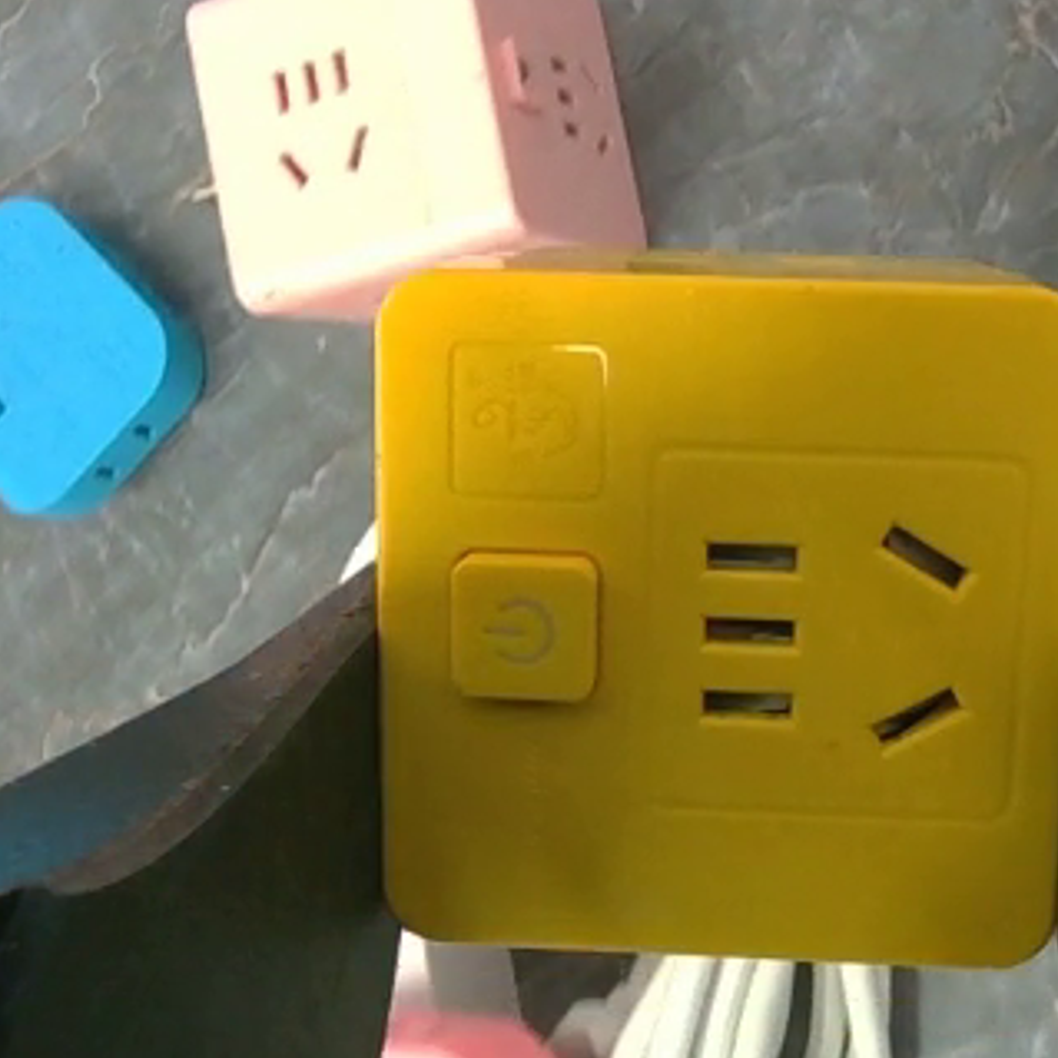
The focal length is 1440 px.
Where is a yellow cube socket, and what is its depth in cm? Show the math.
Position in the image: (737, 449)
Opposite edges: (714, 952), (740, 256)
Span in pixels = √((740 − 714)² + (952 − 256)²) = 696 px
True span ≈ 5.9 cm
Distance from the camera = focal length × true span ÷ span in pixels = 1440 × 5.9 ÷ 696 = 12.2 cm
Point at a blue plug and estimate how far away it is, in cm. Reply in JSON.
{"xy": [44, 356], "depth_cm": 32.1}
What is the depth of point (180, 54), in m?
0.33
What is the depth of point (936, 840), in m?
0.12
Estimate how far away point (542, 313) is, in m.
0.12
